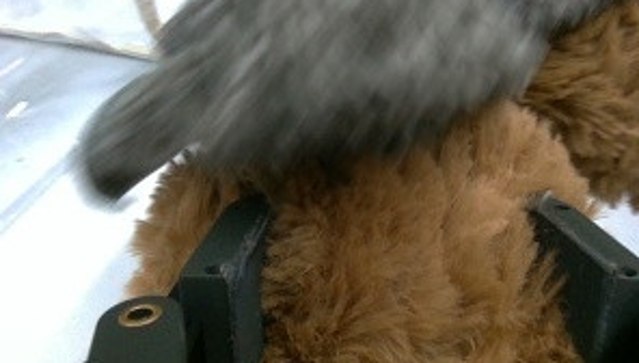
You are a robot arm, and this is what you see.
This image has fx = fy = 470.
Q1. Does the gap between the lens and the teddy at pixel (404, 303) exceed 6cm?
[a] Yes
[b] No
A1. a

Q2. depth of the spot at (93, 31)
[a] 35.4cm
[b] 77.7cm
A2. a

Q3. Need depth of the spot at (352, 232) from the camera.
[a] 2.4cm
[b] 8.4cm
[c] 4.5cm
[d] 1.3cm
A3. b

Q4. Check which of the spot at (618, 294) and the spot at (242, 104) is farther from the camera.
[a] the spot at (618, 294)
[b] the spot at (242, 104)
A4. b

